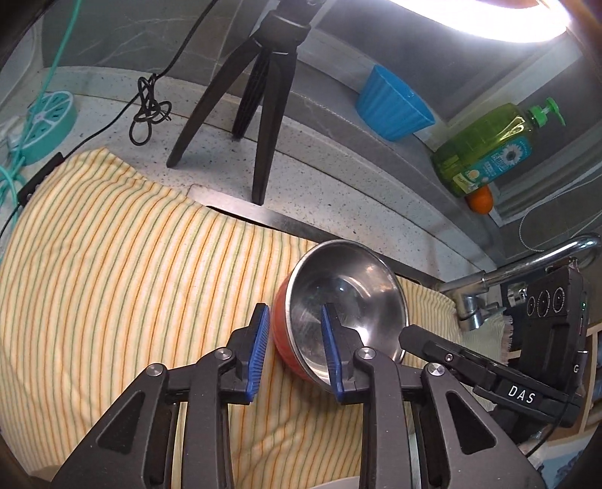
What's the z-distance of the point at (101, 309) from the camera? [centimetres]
11.5 cm
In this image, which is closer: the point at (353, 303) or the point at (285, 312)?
the point at (285, 312)
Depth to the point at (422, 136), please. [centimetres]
34.4 cm
